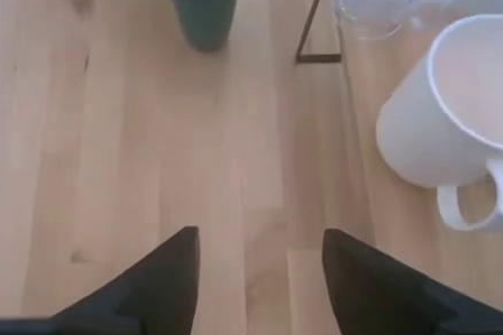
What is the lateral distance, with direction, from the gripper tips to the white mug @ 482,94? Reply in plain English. The side offset from the fingertips to the white mug @ 482,94 works out to 5.7 in right.
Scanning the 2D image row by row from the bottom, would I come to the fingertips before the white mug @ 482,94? Yes.
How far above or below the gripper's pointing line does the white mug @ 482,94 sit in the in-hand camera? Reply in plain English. In the gripper's frame, the white mug @ 482,94 sits relative to its pointing line, up or down, at 1.3 in up.
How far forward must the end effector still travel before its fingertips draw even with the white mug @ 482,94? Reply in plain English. The fingertips would draw even with the white mug @ 482,94 after a forward move of 5.5 in.
